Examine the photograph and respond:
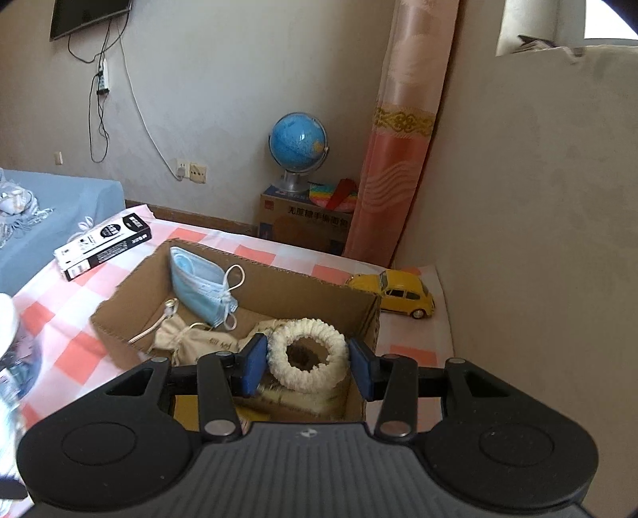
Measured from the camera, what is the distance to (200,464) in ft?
0.146

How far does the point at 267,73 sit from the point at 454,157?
2.757 feet

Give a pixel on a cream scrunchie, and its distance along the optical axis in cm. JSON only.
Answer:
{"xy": [306, 354], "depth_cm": 25.3}

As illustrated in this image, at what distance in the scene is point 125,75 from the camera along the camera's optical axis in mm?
973

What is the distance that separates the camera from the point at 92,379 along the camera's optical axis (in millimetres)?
217

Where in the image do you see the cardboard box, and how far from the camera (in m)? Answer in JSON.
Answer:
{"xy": [303, 289], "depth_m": 0.286}

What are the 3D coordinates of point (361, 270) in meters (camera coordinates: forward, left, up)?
(0.416, -0.072, 0.005)

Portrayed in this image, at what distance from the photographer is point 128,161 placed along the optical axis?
4.119 ft

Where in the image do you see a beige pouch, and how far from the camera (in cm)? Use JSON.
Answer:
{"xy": [188, 336], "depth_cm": 24.4}

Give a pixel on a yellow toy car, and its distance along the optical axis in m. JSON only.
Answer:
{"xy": [399, 293], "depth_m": 0.339}

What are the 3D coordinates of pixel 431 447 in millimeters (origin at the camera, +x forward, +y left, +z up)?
(49, -24, -35)

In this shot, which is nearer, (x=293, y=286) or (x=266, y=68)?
(x=293, y=286)

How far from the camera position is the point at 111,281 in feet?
1.068

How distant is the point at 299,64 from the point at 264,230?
2.141 feet

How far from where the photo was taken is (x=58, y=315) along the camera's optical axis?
10.36 inches

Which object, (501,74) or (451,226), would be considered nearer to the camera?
(501,74)

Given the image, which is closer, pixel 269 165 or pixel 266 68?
pixel 266 68

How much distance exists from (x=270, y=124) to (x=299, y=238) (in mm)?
479

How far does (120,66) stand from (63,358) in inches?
57.28

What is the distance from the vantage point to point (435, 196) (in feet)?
1.820

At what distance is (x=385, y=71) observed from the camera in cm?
58.2
